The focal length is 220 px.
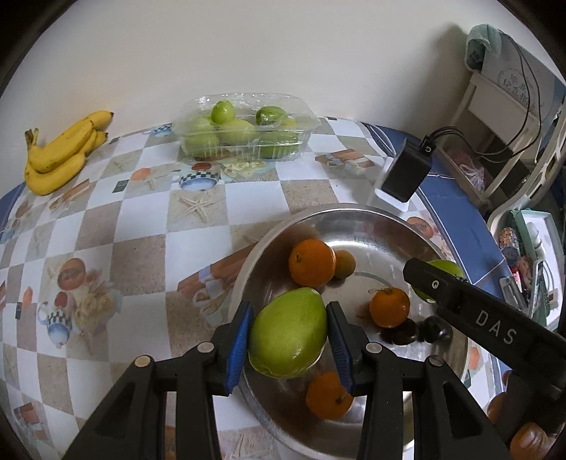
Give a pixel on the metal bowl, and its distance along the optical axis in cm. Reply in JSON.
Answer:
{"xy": [357, 222], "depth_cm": 21.2}

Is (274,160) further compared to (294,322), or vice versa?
(274,160)

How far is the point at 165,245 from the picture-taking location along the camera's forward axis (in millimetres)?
188

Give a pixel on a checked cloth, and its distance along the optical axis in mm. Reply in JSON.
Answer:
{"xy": [141, 226], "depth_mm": 193}

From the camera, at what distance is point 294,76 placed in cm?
29.9

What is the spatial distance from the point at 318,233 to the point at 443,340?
17.9cm

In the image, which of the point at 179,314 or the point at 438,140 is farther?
the point at 438,140

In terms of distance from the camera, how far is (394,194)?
231mm

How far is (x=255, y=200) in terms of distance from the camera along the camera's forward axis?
0.234 metres

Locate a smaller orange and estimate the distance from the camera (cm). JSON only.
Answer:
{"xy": [390, 307], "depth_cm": 16.0}

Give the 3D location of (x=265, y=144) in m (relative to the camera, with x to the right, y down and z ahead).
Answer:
(-0.027, -0.128, 0.244)

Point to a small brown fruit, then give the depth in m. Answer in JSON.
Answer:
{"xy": [345, 264], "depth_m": 0.187}

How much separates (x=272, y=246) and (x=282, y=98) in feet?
0.904

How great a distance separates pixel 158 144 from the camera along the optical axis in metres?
0.271

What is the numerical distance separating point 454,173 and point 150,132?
667mm

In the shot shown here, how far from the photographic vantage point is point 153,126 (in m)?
0.299

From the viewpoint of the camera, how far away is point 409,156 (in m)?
0.186

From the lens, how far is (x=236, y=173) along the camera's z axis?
0.252m

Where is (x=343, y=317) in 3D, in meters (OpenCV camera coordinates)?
(0.028, 0.033, 0.101)

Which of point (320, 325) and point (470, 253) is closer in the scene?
point (320, 325)

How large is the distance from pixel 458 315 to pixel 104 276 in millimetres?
273

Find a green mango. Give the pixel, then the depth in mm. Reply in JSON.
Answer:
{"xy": [288, 333], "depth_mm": 94}
